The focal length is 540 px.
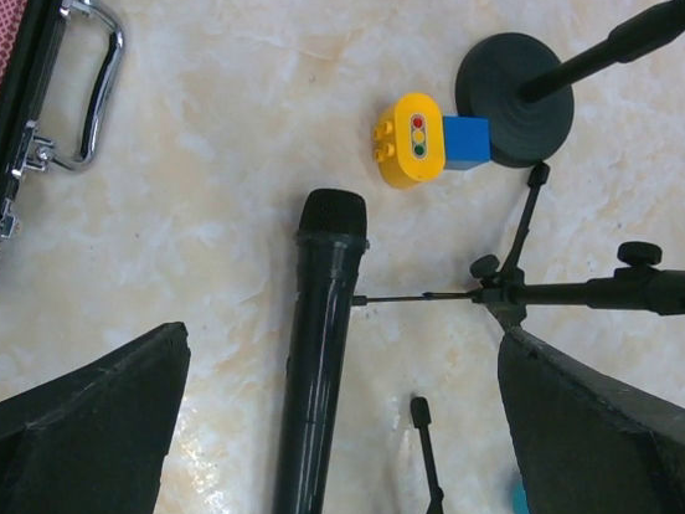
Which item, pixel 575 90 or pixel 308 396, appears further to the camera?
pixel 575 90

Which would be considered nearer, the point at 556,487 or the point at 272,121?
the point at 556,487

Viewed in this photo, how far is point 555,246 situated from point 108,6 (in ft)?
1.252

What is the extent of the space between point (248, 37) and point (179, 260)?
0.162 m

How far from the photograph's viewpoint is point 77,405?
0.089m

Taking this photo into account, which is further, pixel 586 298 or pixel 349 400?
pixel 349 400

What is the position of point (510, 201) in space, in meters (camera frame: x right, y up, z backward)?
(0.138, 0.045, -0.444)

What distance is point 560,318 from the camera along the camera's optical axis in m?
0.454

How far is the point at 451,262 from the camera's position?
0.420m

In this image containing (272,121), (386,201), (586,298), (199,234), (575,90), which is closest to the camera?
(586,298)

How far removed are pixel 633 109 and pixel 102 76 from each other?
45.3 cm

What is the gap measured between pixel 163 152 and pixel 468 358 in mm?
271

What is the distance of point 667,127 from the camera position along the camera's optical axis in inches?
20.32

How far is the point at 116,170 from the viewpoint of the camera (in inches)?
13.29

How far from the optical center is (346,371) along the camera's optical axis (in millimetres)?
383

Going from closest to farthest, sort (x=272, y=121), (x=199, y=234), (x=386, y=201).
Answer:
(x=199, y=234), (x=272, y=121), (x=386, y=201)

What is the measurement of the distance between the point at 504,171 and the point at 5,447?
42.5 centimetres

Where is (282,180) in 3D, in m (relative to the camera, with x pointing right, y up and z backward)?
(-0.042, 0.053, -0.376)

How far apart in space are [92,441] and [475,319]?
0.364 metres

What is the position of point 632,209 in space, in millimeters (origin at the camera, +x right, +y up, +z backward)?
(265, 44, -493)

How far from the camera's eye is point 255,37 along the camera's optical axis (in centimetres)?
37.7

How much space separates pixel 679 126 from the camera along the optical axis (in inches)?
20.54

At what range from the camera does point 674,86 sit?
523mm
